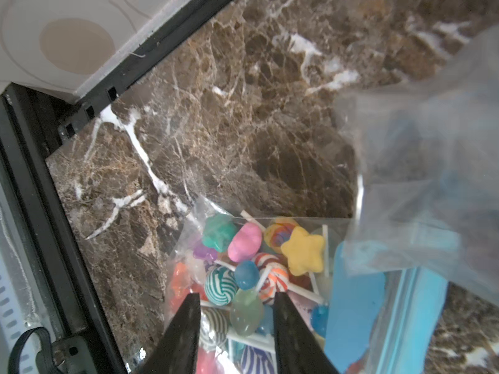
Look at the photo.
the ziploc bag at (x=198, y=227) alignment move from the gripper's centerline	Left by 2.5cm; up by 0.3cm.
the ziploc bag at (x=198, y=227) forward distance from tips along the gripper's axis	5.1cm.
